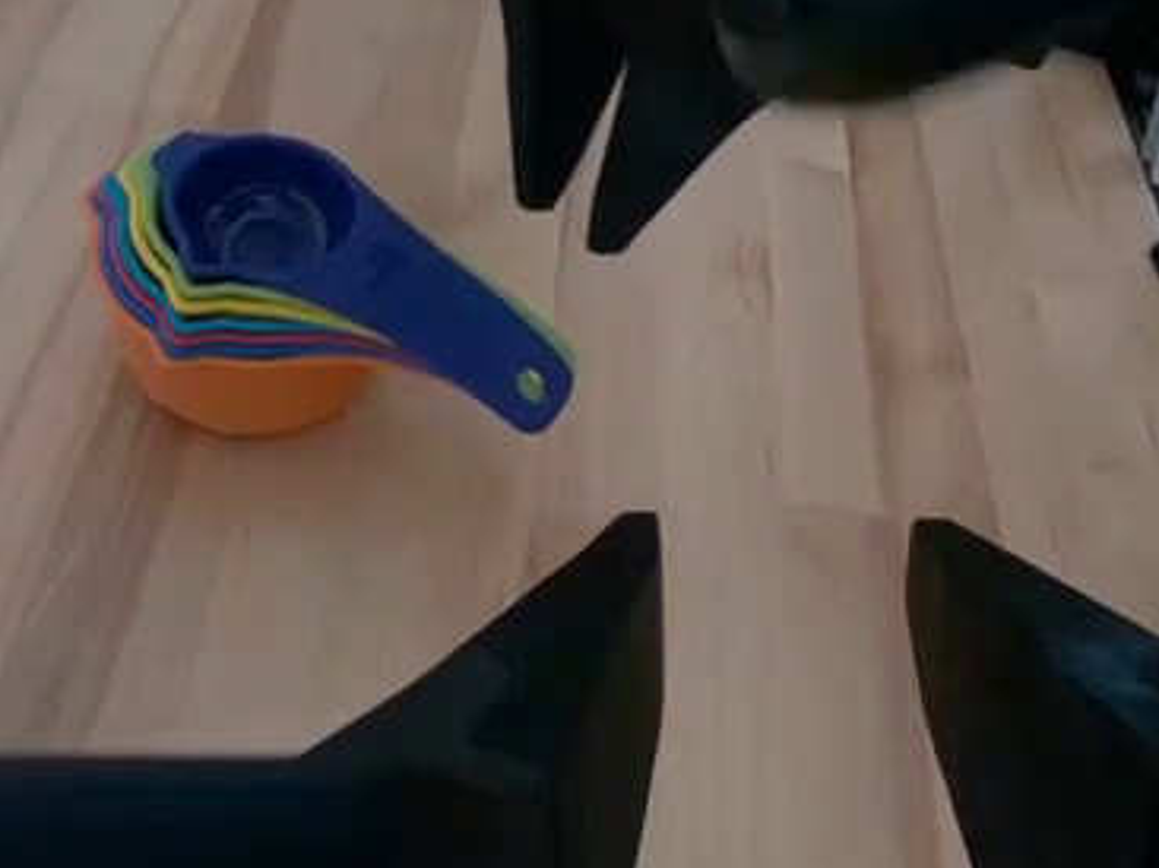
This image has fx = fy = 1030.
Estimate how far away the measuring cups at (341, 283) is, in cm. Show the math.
Real size: about 10.5 cm
Endpoints: (103, 286), (486, 282)
Apparent size = sqrt((486 - 103)^2 + (286 - 282)^2) = 383 px
Distance = focal length * real size / apparent size = 1030 * 10.5 / 383 = 28.2 cm
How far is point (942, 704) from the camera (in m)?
0.10
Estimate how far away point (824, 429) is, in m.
0.41
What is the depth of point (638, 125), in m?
0.23
